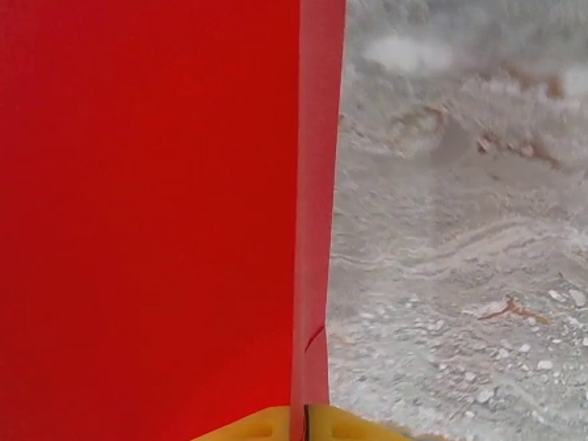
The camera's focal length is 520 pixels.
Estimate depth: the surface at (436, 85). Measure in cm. 17.5
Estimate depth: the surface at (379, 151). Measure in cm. 18.8
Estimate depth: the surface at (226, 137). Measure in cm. 20.0
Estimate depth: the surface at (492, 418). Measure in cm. 16.9
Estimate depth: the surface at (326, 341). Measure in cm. 20.2
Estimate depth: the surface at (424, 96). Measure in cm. 17.7
